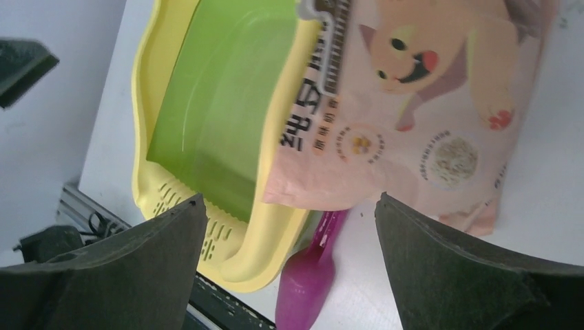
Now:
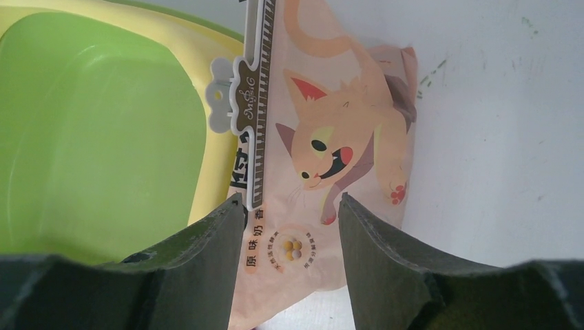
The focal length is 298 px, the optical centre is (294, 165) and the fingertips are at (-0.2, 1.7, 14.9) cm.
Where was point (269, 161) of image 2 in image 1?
[348, 57]
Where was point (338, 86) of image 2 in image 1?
out of view
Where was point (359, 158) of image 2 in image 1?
[448, 67]
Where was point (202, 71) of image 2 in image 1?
out of view
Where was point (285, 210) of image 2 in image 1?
[359, 108]
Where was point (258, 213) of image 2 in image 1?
[332, 103]
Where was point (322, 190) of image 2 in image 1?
[401, 97]
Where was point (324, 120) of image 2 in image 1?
[405, 18]
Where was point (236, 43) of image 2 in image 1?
out of view
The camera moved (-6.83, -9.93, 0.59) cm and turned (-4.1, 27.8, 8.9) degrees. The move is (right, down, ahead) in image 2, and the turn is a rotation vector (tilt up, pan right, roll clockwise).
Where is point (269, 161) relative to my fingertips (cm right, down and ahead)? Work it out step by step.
In image 1: (348, 57)
Lens distortion: small
Corrected for the turn = (348, 57) rotated by (4.1, -27.8, -8.9) degrees = (179, 30)
Disparity in y = 30 - 161 = -131 px
Pixels from centre = 30 - 165 = -135 px
Depth = (focal length * move down - pixels from centre * move ahead) / disparity = (298 * (-9.93) - (-135) * 0.59) / (-131) = (-2959.14 - (-79.65)) / (-131) = -2879.49 / (-131) = 22.0 cm
Right of the camera = (x - centre x) * depth / focal length = (269 - 294) * 22.0 / 298 = -1.8 cm
Down from the camera = (y - centre y) * depth / focal length = (161 - 165) * 22.0 / 298 = -0.3 cm
Offset = (right, down, depth) - fingertips = (-1.8, -0.3, 22.0) - (-0.2, 1.7, 14.9) = (-1.6, -2.0, 7.1) cm
Would closing now pinch that exact spot? no
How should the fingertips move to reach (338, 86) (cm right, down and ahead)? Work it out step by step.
In image 1: out of view, so can't triangulate
Estimated depth ~ 22.6 cm
Right of the camera = (x - centre x) * depth / focal length = (338 - 294) * 22.6 / 298 = 3.3 cm
Down from the camera = (y - centre y) * depth / focal length = (86 - 165) * 22.6 / 298 = -6.0 cm
Offset = (right, down, depth) - fingertips = (3.3, -6.0, 22.6) - (-0.2, 1.7, 14.9) = (3.5, -7.7, 7.7) cm
Would closing now pinch that exact spot? no
